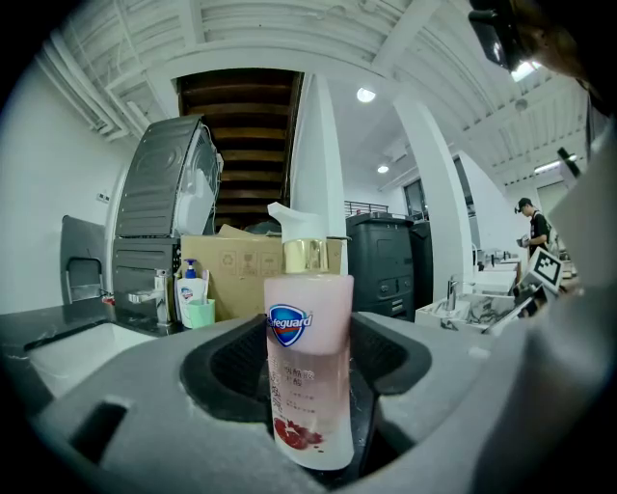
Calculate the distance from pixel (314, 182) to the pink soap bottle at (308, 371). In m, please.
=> 1.019 meters.
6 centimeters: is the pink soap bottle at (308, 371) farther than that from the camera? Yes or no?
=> Yes.
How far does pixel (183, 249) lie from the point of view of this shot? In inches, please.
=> 14.3 inches.
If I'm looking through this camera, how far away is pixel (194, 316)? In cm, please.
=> 27.2 centimeters.
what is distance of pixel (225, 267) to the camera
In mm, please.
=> 381 millimeters.
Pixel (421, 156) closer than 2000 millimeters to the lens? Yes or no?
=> Yes.
